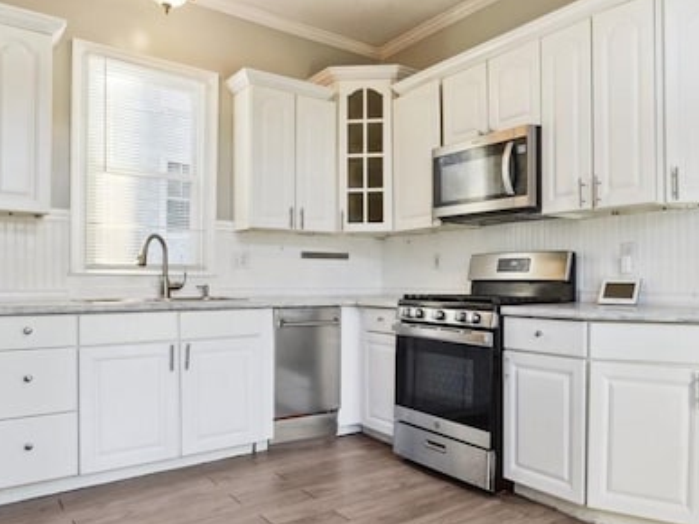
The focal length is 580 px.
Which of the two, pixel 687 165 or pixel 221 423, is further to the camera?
pixel 221 423

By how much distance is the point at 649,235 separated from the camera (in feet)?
9.43

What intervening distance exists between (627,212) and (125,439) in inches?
114

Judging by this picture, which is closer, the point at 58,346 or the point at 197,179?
the point at 58,346

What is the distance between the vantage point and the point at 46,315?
2997mm

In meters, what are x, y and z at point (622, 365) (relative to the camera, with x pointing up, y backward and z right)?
(-0.43, -2.29, 1.14)

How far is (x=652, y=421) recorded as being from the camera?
221 cm

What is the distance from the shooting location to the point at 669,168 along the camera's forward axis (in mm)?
2512

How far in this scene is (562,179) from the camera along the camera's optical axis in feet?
9.73

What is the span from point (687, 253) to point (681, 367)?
806mm

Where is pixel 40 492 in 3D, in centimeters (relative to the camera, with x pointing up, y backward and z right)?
(-113, -303, -148)

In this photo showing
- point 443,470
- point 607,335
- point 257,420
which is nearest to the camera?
point 607,335

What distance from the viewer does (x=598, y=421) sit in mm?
2336

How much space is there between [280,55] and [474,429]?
3.13 m

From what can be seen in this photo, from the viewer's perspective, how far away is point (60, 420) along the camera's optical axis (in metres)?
3.03

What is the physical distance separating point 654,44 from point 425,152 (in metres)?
1.68

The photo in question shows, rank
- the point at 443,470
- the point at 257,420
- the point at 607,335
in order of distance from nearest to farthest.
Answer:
the point at 607,335 < the point at 443,470 < the point at 257,420

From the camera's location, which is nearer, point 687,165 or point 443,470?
point 687,165

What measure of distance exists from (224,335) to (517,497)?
6.09ft

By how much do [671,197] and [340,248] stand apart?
2670 millimetres

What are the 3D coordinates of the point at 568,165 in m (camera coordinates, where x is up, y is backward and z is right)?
(0.51, -2.94, 1.15)

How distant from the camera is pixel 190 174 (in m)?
4.14

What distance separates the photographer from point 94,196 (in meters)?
3.83
